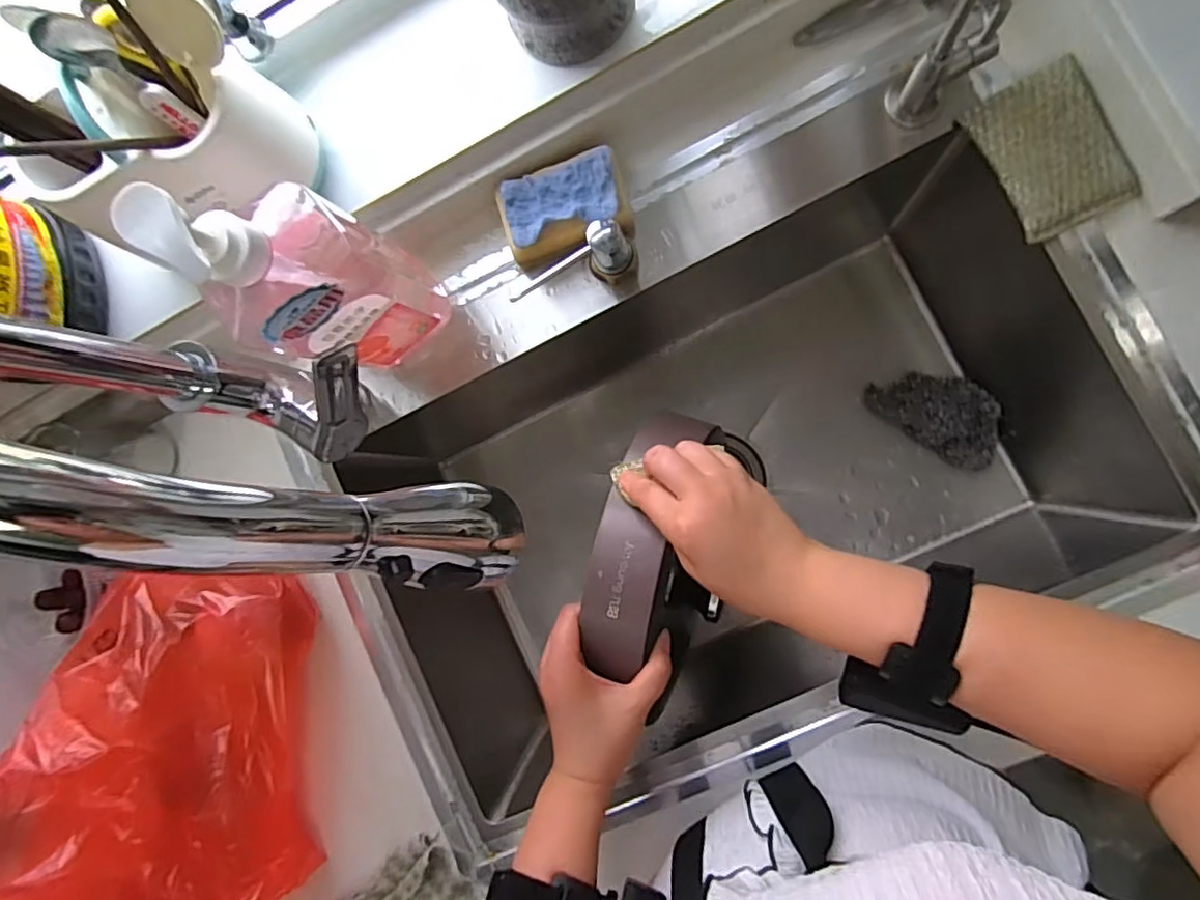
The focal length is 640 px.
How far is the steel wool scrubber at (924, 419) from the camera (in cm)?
68.3
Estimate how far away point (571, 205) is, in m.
0.505
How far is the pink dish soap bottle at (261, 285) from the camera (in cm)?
42.5
